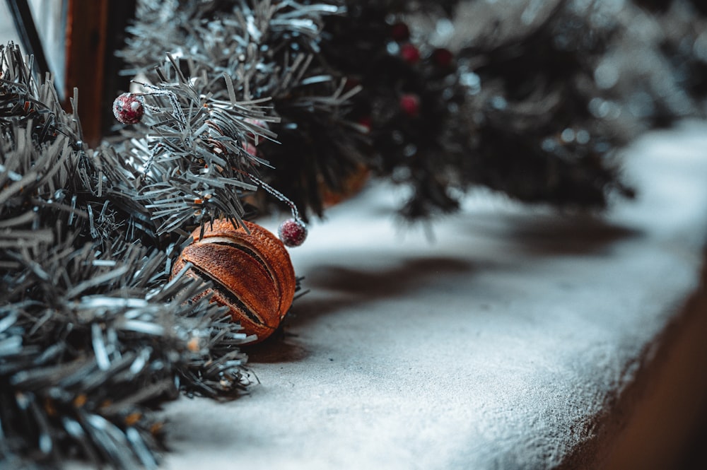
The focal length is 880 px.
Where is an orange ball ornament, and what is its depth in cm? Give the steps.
Pixel: (242, 273)
Edges: (197, 227), (283, 316)
Span in pixels = √((283 - 197)² + (316 - 227)²) = 124 px
Actual span ≈ 5.4 cm
Distance from the camera = focal length × actual span / span in pixels = 880 × 5.4 / 124 = 38.3 cm
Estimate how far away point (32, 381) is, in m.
0.288
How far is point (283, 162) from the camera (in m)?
0.448
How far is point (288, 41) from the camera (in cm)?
43.5
